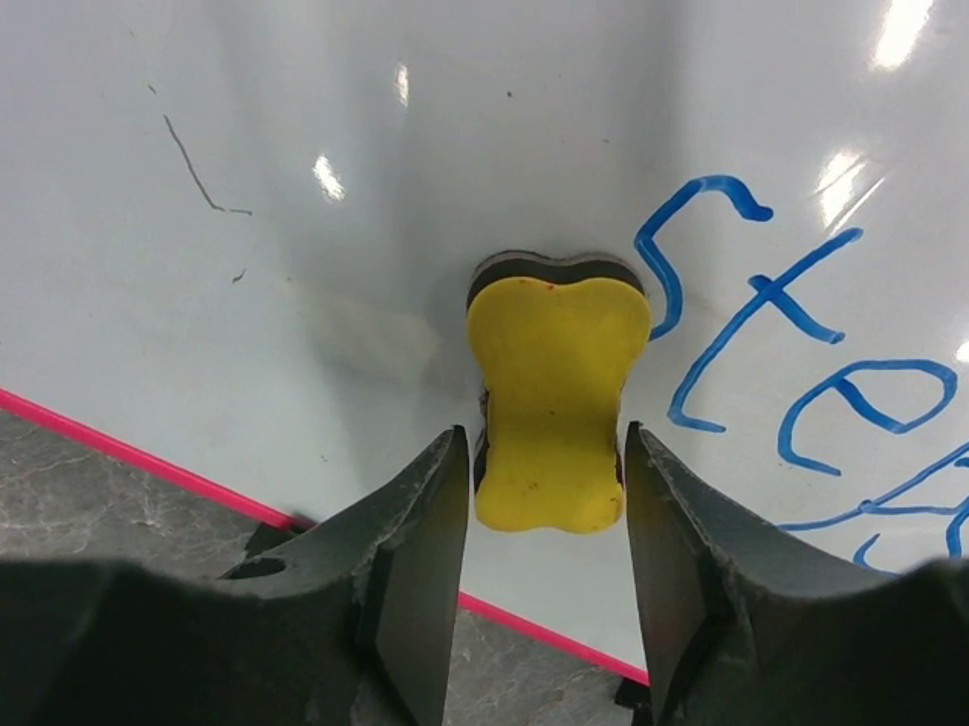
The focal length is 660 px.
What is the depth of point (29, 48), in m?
0.121
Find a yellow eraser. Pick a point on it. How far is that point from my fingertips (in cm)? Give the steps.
Where the fingertips would meet: at (547, 443), depth ≈ 15.0 cm
Yellow eraser: at (560, 314), depth ≈ 13.6 cm
Forward = object depth - fingertip depth = 13.6 - 15.0 = -1.4 cm
Right of the fingertips ≈ 0.3 cm
Down from the fingertips ≈ -2.8 cm
Distance = sqrt(forward^2 + right^2 + down^2) = sqrt((-1.4)^2 + 0.3^2 + (-2.8)^2) = 3.1 cm
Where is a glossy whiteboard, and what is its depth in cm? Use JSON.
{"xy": [888, 182], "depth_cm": 13.8}
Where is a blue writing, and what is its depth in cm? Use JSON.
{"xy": [839, 382], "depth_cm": 16.7}
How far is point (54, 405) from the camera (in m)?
0.165
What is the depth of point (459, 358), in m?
0.161
